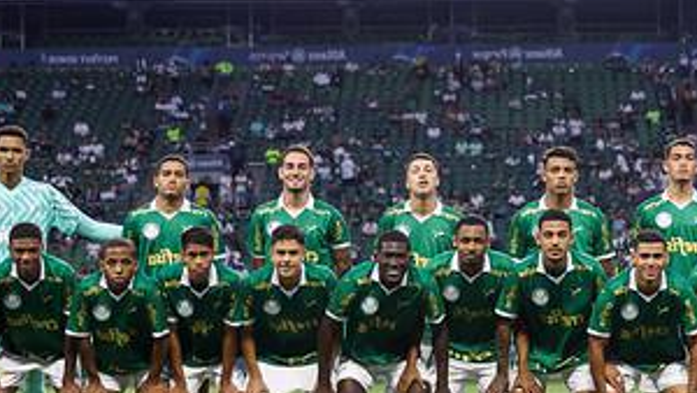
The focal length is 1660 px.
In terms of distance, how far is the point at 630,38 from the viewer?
4483 centimetres

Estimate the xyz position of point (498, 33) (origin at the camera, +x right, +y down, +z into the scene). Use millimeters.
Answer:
(4094, -4451, 45353)

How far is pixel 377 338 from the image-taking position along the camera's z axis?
33.9 feet

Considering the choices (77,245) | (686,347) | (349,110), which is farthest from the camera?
(349,110)

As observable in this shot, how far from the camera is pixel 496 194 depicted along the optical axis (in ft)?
130

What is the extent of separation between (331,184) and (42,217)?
94.2 ft

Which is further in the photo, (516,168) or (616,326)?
(516,168)

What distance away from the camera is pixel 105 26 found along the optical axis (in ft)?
153

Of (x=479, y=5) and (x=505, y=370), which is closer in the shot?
(x=505, y=370)

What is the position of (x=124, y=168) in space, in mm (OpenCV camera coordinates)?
(-5504, -682, 41611)

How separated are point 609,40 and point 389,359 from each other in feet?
116

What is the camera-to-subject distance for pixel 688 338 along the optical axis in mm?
9878

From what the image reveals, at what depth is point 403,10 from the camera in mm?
45650

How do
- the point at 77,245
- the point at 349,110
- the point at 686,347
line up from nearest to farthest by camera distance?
the point at 686,347, the point at 77,245, the point at 349,110

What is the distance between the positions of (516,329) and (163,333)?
7.12 ft

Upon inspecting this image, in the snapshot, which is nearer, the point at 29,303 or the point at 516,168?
the point at 29,303

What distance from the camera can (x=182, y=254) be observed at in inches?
427

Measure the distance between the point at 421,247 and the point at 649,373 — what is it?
74.2 inches

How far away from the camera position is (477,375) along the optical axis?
10.5 meters

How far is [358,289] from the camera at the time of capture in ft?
33.7

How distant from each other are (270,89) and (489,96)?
227 inches

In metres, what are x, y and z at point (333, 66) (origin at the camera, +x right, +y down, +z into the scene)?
(-0.39, -3.49, 44.81)

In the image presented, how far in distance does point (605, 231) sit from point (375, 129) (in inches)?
1236
